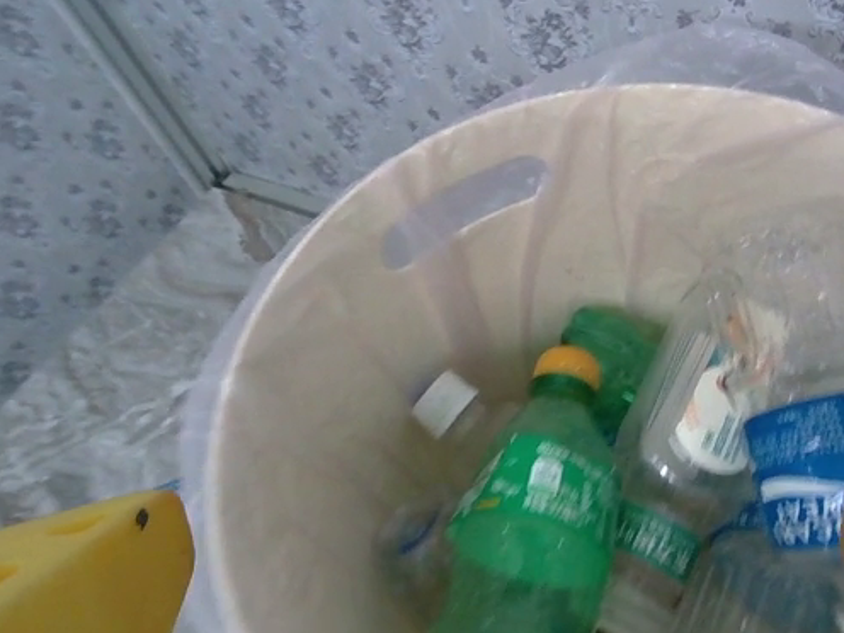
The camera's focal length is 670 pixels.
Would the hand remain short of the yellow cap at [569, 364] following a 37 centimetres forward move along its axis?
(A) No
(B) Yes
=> A
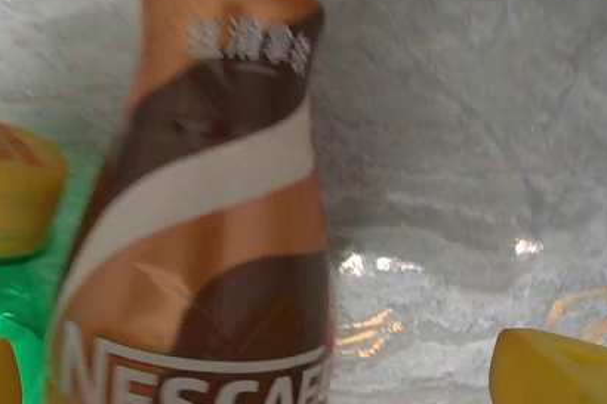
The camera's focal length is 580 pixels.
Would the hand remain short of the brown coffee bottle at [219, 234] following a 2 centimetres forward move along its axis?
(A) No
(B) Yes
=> A
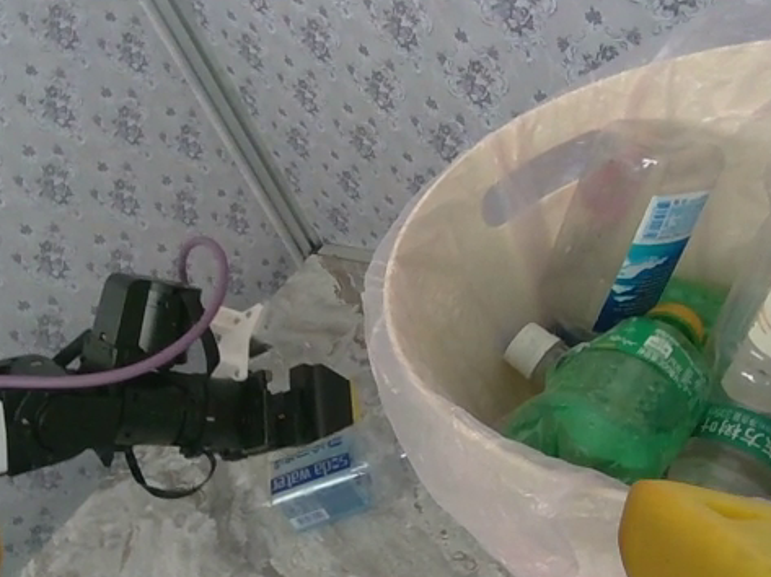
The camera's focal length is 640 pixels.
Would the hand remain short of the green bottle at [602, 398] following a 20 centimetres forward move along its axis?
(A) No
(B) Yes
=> A
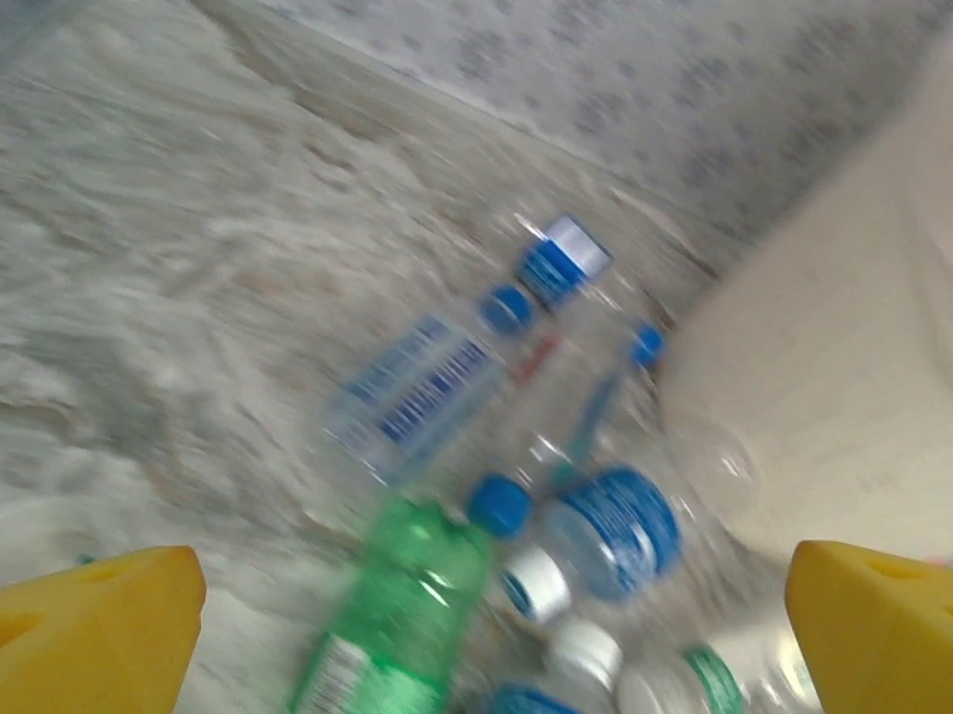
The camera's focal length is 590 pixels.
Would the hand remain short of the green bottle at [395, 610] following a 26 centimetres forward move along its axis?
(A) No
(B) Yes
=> A
